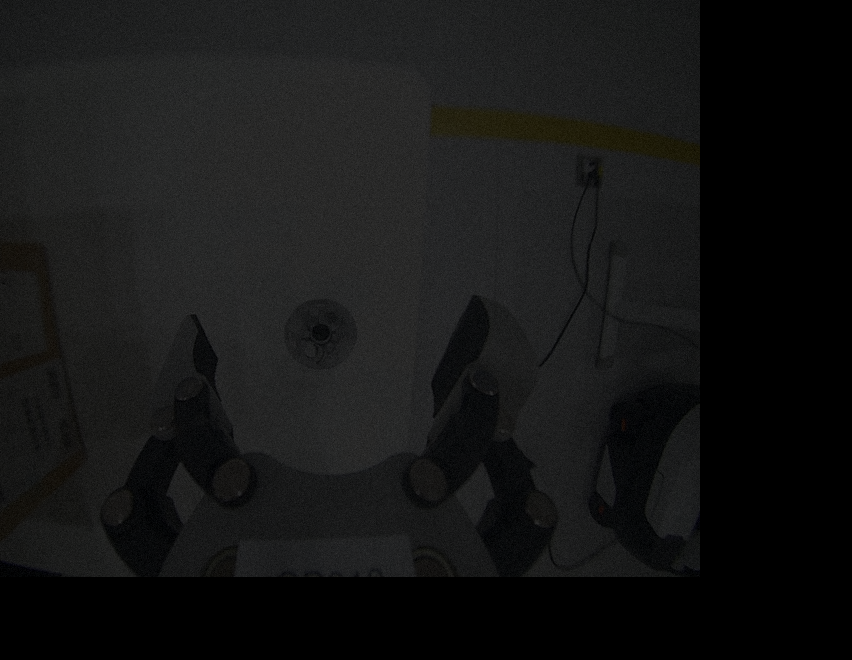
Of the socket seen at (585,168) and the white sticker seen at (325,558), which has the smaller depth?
the white sticker
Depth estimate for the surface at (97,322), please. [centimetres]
24.4 cm
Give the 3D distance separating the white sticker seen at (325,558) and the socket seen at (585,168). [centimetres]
124.1 cm
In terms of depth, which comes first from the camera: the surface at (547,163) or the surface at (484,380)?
the surface at (484,380)
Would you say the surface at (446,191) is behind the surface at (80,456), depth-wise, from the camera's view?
yes
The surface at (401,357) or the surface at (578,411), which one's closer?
the surface at (401,357)
